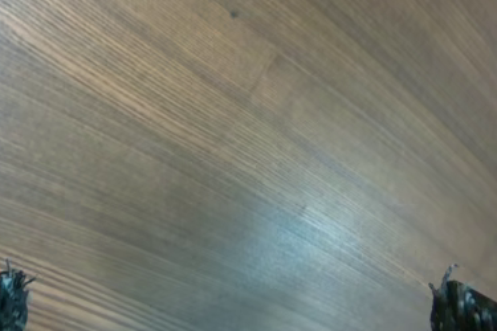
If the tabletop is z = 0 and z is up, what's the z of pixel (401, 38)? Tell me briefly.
Relative to the tabletop, the height of pixel (401, 38) is 0.0 cm.

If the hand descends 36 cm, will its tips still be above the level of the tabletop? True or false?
false

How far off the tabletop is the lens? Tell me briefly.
The camera is 30.1 cm above the tabletop.

